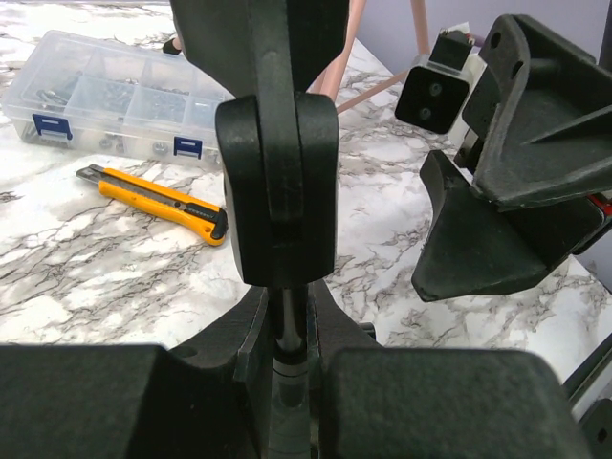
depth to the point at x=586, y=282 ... 46 centimeters.
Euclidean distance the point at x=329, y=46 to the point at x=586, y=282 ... 53 centimeters.
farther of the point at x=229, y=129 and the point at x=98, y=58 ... The point at x=98, y=58.
